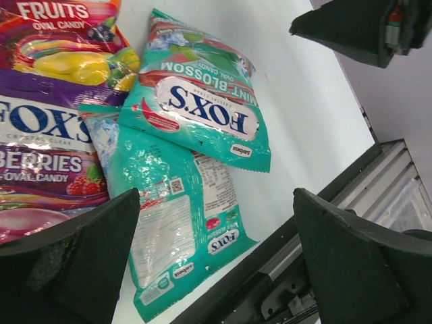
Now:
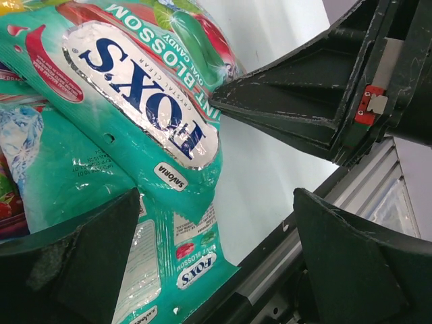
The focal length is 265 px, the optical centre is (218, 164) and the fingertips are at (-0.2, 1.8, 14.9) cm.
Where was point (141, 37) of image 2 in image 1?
[188, 74]
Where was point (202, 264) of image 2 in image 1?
[228, 238]
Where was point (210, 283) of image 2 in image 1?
[234, 253]
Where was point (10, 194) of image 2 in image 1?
[99, 178]
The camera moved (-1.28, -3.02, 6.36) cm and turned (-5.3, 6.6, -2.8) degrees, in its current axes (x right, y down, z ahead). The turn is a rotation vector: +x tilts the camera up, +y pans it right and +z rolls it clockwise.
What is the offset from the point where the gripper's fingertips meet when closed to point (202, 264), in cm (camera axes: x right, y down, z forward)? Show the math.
In image 1: (228, 238)
Lens distortion: small
Without the rotation = (228, 238) rotated by (5.3, -6.6, 2.8) degrees = (195, 212)
Parallax in y = 212 - 264 = -52 px
Pixels from centre = 212 - 164 = 48 px
Depth = (focal length · move down - pixels from centre · move ahead) / parallax = (265 · (-3.02) - 48 · 6.36) / (-52) = (-800.3 - 305.28) / (-52) = -1105.58 / (-52) = 21.3 cm
Right of the camera = (x - centre x) · depth / focal length = (202 - 218) · 21.3 / 265 = -1.3 cm
Down from the camera = (y - centre y) · depth / focal length = (264 - 164) · 21.3 / 265 = 8.0 cm
From the fingertips = (right, down, depth) - fingertips = (-1.3, 8.0, 21.3) - (-0.2, 1.8, 14.9) = (-1.1, 6.2, 6.4) cm
Between the fingers? no
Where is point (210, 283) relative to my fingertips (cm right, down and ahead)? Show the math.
In image 1: (234, 253)
Lens distortion: small
Without the rotation = (234, 253) rotated by (5.3, -6.6, 2.8) degrees = (200, 226)
Parallax in y = 226 - 283 = -57 px
Pixels from centre = 226 - 164 = 62 px
Depth = (focal length · move down - pixels from centre · move ahead) / parallax = (265 · (-3.02) - 62 · 6.36) / (-57) = (-800.3 - 394.32) / (-57) = -1194.62 / (-57) = 21.0 cm
Right of the camera = (x - centre x) · depth / focal length = (210 - 218) · 21.0 / 265 = -0.6 cm
Down from the camera = (y - centre y) · depth / focal length = (283 - 164) · 21.0 / 265 = 9.4 cm
From the fingertips = (right, down, depth) - fingertips = (-0.6, 9.4, 21.0) - (-0.2, 1.8, 14.9) = (-0.4, 7.6, 6.1) cm
Between the fingers? no
